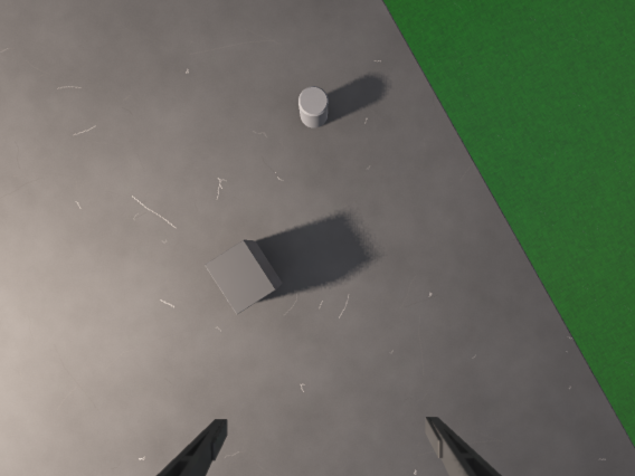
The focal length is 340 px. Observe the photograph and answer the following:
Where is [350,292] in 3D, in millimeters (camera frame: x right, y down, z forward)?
(28, 46, 289)

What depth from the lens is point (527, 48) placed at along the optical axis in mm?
1050

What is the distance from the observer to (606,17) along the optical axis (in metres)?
1.052

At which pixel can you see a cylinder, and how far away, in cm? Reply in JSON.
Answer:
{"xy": [313, 106], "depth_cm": 26.4}

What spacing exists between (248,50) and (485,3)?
3.622ft

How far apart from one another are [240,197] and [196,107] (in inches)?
3.32

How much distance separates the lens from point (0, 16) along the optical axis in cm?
29.6

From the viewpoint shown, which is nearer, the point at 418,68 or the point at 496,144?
the point at 418,68

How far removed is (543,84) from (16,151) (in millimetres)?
1275

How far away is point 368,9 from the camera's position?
0.294 metres

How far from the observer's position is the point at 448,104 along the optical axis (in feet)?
3.436

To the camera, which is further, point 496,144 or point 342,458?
point 496,144

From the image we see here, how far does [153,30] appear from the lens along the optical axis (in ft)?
0.968

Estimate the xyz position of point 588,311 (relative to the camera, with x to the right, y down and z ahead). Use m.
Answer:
(0.834, 0.225, 1.029)

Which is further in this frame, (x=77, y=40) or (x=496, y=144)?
(x=496, y=144)

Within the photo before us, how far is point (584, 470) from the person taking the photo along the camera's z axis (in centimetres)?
28.4

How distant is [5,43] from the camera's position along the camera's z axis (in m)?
0.295

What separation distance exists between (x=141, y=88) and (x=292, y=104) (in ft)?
0.419
